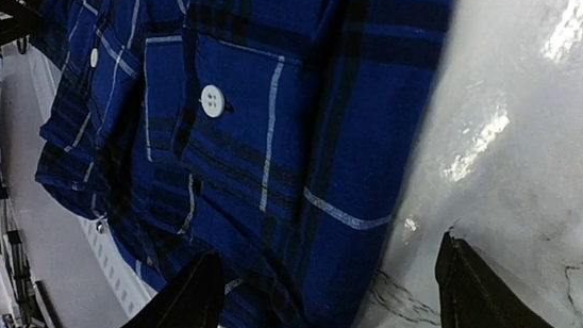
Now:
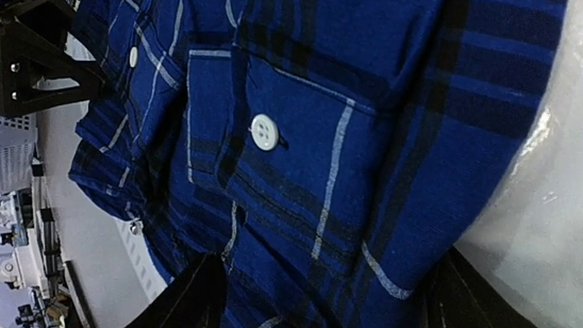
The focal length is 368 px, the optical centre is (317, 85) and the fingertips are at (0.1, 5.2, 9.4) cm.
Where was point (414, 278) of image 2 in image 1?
[360, 205]
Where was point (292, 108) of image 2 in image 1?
[234, 73]
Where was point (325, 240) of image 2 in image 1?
[269, 189]
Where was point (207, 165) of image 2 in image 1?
[164, 142]
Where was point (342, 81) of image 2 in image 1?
[274, 43]
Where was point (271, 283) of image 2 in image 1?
[228, 246]
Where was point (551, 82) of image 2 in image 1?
[454, 25]
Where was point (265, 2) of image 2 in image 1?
out of view
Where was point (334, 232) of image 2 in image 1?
[276, 180]
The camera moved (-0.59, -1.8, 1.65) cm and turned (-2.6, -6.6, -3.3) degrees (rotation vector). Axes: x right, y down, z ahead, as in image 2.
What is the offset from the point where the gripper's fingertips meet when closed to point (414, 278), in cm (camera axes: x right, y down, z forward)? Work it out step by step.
In image 1: (360, 205)
Lens distortion: too large to triangulate
Estimated depth ≈ 8.4 cm
Right of the camera ≈ 2.5 cm
Down from the camera ≈ 5.0 cm
Offset = (right, down, depth) − fingertips = (2.5, 5.0, 8.4) − (0.1, 5.2, 9.4) = (2.4, -0.2, -1.0) cm
Between the fingers? maybe
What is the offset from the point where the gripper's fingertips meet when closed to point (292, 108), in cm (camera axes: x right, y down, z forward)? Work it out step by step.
In image 1: (234, 73)
Lens distortion: small
Corrected for the turn = (234, 73) rotated by (2.6, 6.6, 3.3) degrees = (279, 53)
Parallax in y = 53 − 108 = -55 px
Pixels from centre = 53 − 85 = -32 px
Depth = (focal length × move down − pixels from centre × move ahead) / parallax = (368 × (-1.8) − (-32) × 1.65) / (-55) = (-662.4 − (-52.8)) / (-55) = -609.6 / (-55) = 11.1 cm
Right of the camera = (x − centre x) × depth / focal length = (292 − 317) × 11.1 / 368 = -0.8 cm
Down from the camera = (y − centre y) × depth / focal length = (108 − 85) × 11.1 / 368 = 0.7 cm
Offset = (right, down, depth) − fingertips = (-0.8, 0.7, 11.1) − (0.1, 5.2, 9.4) = (-0.9, -4.5, 1.7) cm
Between the fingers? no
